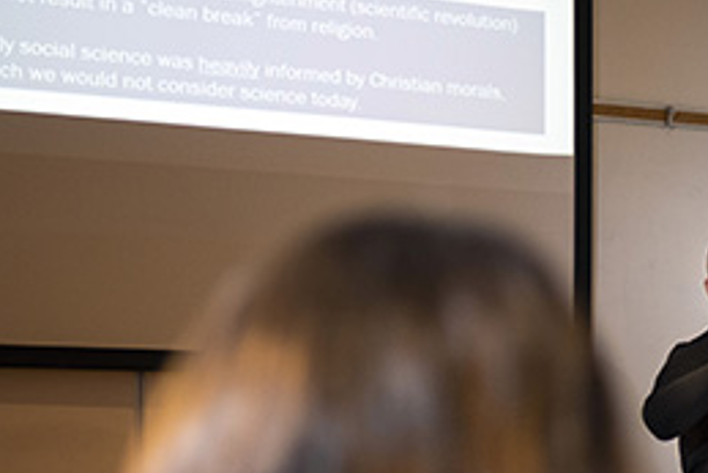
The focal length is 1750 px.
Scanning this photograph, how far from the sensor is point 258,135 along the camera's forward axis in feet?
13.3

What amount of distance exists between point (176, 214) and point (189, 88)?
29 centimetres

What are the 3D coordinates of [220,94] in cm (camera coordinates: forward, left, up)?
(400, 31, 33)

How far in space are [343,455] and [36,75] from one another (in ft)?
10.9

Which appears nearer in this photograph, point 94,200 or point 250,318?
point 250,318

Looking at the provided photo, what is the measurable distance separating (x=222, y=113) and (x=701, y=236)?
152 cm

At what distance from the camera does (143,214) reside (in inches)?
156

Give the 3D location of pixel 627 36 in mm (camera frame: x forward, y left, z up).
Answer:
(4775, -753, 549)

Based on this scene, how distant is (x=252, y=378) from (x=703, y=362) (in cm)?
378

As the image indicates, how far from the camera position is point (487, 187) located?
14.2 feet

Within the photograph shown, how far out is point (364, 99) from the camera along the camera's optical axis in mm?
4150

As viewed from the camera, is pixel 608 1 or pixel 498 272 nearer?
pixel 498 272

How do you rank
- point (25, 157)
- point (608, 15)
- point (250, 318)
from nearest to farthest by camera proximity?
1. point (250, 318)
2. point (25, 157)
3. point (608, 15)

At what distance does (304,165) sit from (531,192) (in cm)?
63

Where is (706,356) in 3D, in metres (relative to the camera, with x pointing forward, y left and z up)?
(4.25, -0.86, -0.29)

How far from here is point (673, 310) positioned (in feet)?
15.6

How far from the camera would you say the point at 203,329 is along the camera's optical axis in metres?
0.61

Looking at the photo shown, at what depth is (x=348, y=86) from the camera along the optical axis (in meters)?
4.14

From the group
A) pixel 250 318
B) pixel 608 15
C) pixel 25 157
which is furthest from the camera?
pixel 608 15

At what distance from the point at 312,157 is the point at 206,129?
27 cm

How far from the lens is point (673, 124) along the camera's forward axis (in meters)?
4.80

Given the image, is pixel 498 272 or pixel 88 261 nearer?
pixel 498 272

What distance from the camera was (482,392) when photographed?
0.59 m
